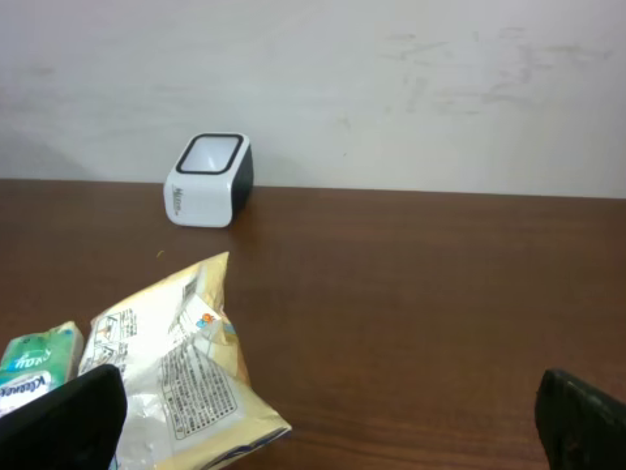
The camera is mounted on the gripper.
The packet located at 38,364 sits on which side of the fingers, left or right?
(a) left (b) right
a
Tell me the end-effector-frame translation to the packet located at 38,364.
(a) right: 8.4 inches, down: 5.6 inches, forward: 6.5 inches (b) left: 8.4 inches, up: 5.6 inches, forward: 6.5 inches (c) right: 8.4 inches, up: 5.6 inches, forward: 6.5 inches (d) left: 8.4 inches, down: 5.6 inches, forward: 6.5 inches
d
